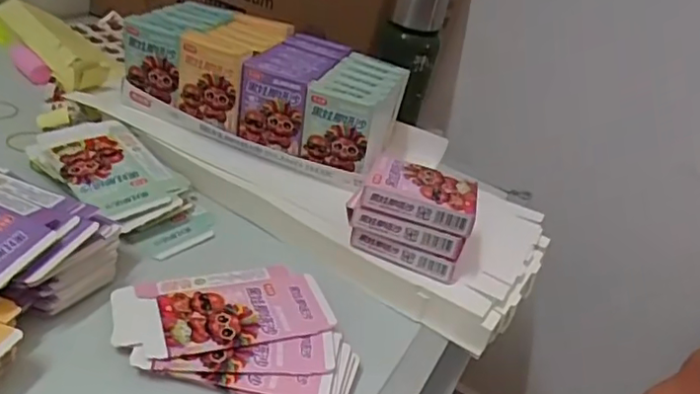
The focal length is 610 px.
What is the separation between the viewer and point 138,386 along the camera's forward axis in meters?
0.388

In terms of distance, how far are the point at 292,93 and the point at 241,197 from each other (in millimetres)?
112

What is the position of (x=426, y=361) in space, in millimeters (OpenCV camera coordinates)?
(62, 134, 492)

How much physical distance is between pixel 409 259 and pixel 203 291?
0.562 feet

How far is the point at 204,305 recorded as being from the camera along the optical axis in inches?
17.28

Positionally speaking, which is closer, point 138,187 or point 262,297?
point 262,297

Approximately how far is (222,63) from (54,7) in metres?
0.682

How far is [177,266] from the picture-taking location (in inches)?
19.81

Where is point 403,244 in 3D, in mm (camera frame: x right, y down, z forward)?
(45, 40, 510)

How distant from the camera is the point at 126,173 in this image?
556mm

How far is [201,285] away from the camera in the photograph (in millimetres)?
462

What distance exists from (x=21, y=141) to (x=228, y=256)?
9.67 inches

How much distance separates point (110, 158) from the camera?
1.853 ft

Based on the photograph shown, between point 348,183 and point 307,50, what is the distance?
0.182m

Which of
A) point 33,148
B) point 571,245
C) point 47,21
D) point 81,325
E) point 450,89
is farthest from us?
point 571,245

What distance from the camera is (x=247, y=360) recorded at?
0.403 m

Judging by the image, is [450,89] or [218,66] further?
[450,89]

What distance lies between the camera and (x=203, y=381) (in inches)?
15.49

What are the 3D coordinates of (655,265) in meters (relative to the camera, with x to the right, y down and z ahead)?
(0.576, 0.129, 1.148)

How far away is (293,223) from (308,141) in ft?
0.318

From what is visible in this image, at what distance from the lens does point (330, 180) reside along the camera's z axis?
2.016 feet

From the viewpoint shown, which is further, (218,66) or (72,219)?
(218,66)

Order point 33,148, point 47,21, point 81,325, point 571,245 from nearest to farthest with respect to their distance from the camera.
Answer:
point 81,325 → point 33,148 → point 47,21 → point 571,245
